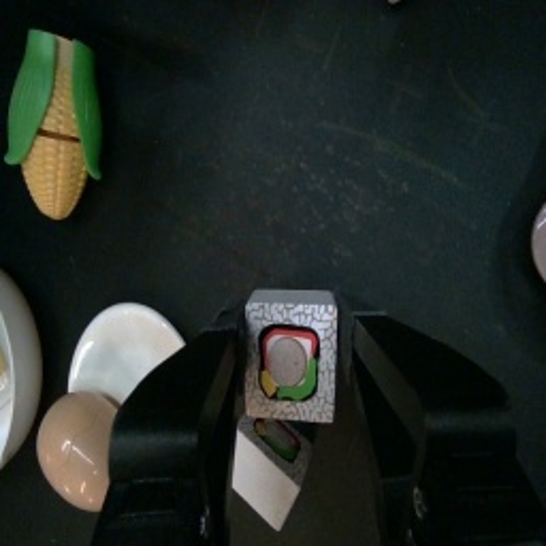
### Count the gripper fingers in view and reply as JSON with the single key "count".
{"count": 2}

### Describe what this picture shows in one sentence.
A black gripper is around a block with a sushi-roll design above a dark table, with a toy corn cob, a brown egg-like object and white items nearby.

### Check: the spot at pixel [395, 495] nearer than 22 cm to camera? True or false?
True

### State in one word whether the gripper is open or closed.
Closed

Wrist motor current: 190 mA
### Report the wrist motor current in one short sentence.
The wrist motor current is 190 mA.

